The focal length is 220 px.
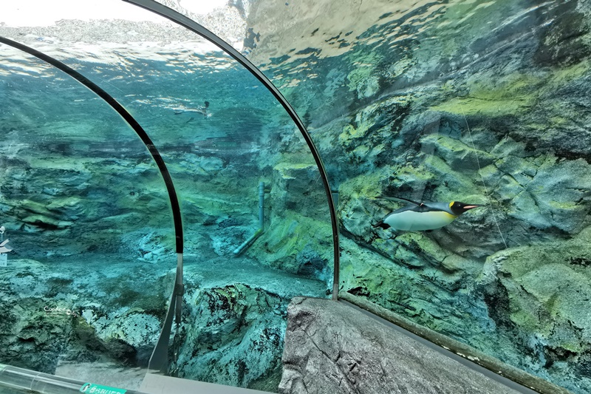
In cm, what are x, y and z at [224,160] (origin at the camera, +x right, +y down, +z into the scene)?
(-125, -64, 396)

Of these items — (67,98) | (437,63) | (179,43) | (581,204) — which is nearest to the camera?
(581,204)

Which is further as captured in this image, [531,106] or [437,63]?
[437,63]

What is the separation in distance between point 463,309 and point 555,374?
64cm

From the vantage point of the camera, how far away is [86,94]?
11.6ft

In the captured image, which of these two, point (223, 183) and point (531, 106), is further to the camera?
point (223, 183)

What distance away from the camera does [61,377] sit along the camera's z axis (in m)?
2.13

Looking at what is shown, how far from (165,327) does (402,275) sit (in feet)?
10.3

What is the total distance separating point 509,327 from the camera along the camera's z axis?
1827 mm

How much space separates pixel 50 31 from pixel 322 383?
4.74 metres

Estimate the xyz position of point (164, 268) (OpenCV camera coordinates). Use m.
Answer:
(-2.06, 1.13, 3.51)

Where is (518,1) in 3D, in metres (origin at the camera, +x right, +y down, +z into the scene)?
(1.88, -1.65, 1.88)

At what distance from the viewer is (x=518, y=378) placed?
1572mm

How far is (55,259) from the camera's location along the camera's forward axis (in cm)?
356

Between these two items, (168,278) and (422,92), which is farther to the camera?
(168,278)

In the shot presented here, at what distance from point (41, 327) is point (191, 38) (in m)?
4.43

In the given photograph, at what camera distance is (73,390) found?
6.21 feet

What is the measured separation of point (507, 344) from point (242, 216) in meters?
3.55

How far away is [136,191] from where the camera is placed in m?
3.94

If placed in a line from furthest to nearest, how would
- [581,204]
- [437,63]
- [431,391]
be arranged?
[437,63]
[581,204]
[431,391]

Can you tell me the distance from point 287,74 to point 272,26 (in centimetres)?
57

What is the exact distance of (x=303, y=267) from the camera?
12.1 ft

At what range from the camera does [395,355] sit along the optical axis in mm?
1613
